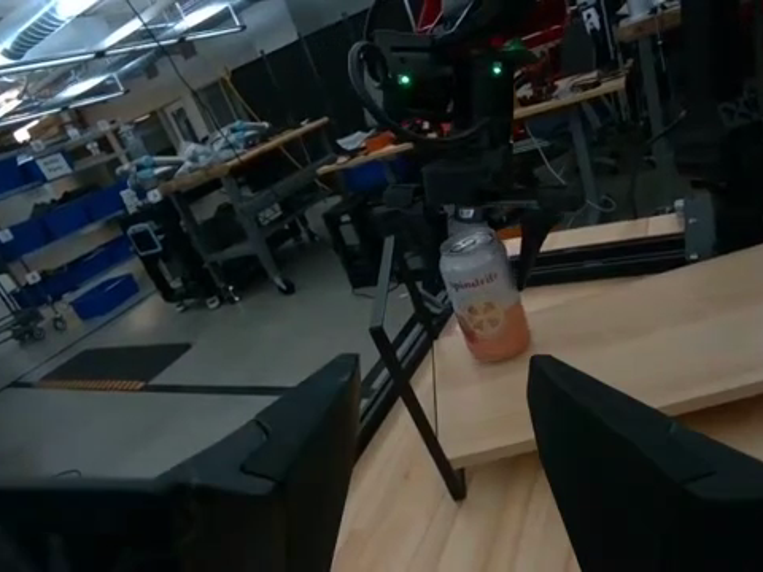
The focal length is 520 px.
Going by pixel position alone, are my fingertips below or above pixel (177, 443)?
Above.
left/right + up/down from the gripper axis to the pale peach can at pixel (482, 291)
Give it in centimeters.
Right 6.2 cm and down 10.6 cm.
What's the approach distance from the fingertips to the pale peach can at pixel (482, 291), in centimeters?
Approximately 34.7 cm.
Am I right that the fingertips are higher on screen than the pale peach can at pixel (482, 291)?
No.
